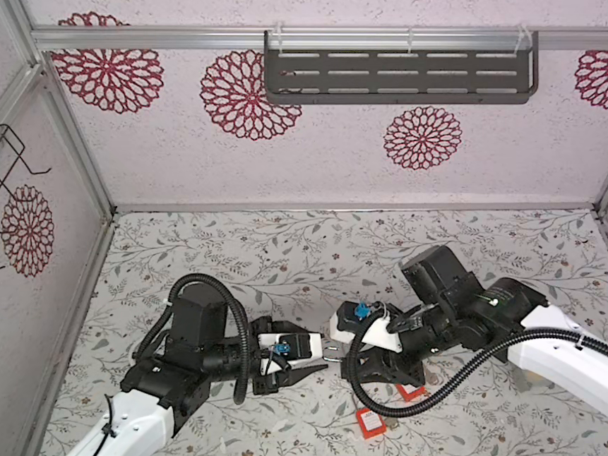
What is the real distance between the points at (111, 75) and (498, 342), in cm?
87.4
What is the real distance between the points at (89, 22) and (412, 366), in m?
0.811
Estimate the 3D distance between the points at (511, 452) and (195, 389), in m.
0.568
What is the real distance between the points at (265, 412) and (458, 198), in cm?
69.3
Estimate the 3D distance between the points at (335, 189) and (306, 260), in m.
0.209
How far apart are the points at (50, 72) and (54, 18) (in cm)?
10.5
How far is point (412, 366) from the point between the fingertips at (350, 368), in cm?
10.2
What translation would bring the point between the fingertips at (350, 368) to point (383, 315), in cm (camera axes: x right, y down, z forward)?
3.6, -8.7, -10.6
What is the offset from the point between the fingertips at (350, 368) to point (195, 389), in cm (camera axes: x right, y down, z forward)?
-17.9, -0.9, -15.8
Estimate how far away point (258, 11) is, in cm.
91.9
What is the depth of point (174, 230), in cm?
119.2
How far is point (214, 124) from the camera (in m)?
1.100
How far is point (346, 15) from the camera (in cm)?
93.1
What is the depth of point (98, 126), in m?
1.095
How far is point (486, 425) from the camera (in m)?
0.910
